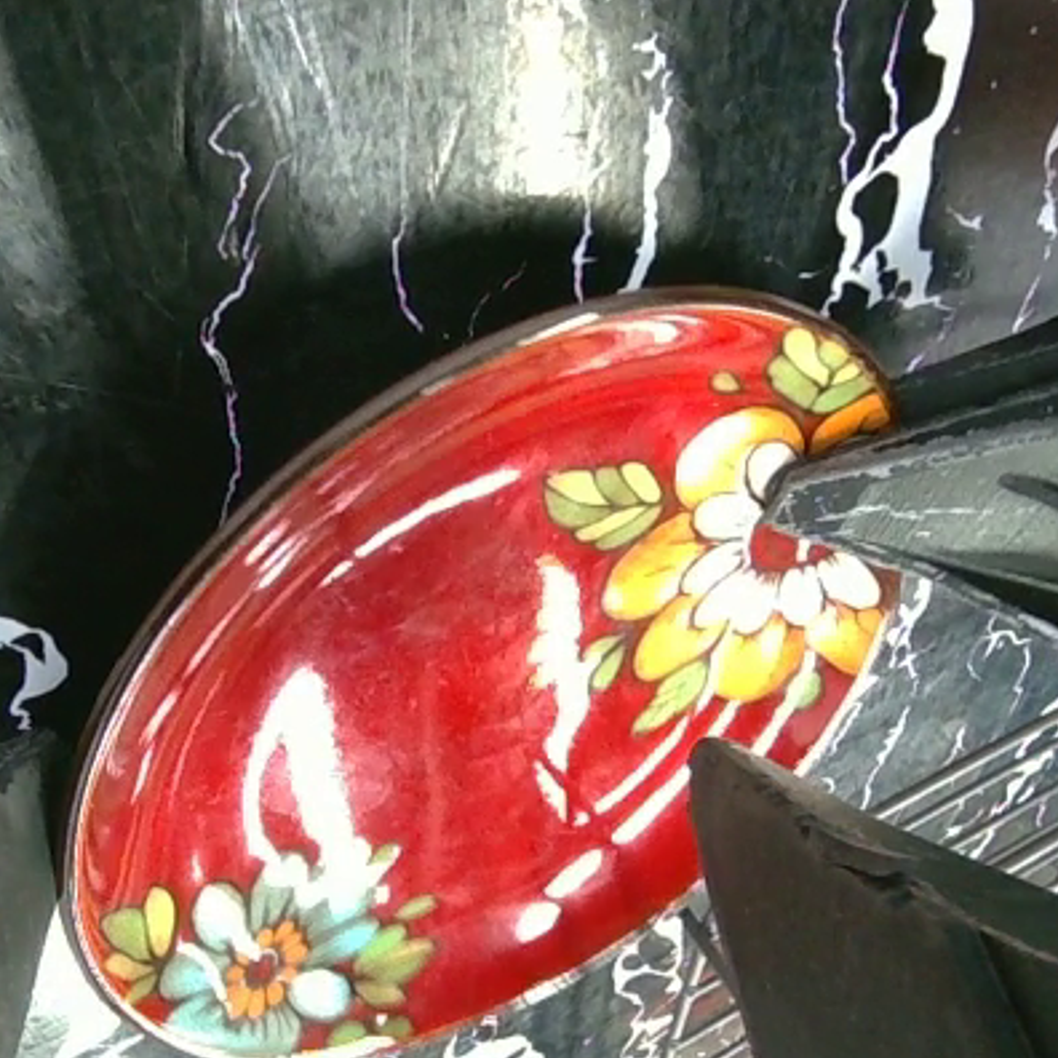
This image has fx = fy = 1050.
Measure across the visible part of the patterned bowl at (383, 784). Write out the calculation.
Physical size ≈ 14.9 cm
Edges: (88, 967), (885, 392)
Apparent size = √((885 - 88)² + (967 - 392)²) = 983 px
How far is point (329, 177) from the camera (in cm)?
12.0
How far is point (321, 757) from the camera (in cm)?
16.6
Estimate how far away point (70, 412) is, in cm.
12.2
